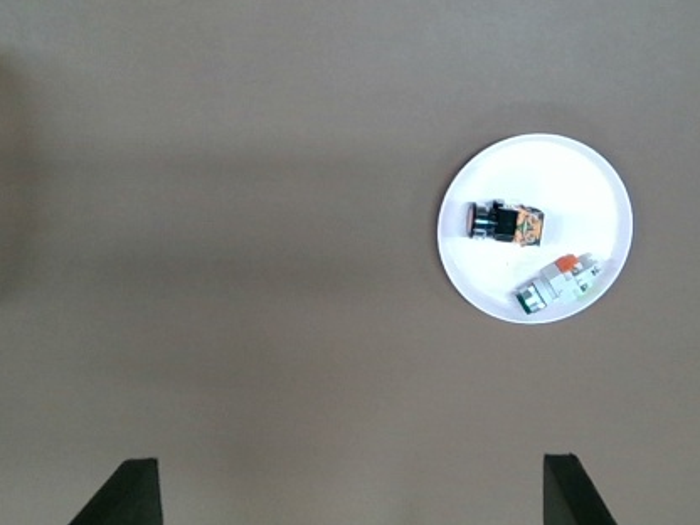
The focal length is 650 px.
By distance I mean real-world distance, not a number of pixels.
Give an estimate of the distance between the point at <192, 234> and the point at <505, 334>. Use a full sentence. distance from the point at <192, 234> to the point at <505, 334> is roughly 326 mm
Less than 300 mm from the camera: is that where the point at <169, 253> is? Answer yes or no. No.
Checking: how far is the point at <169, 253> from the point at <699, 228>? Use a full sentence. The straight-line distance between the point at <169, 253> and the point at <699, 228> is 520 mm.
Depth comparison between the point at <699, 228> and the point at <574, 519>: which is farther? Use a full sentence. Between the point at <699, 228> and the point at <574, 519>, the greater distance from the camera belongs to the point at <699, 228>.
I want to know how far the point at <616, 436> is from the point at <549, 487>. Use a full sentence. The segment joining the point at <616, 436> and the point at <549, 487> has a length of 597 mm.
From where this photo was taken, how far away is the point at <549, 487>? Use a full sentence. From the lens, the point at <549, 487> is about 143 mm away.
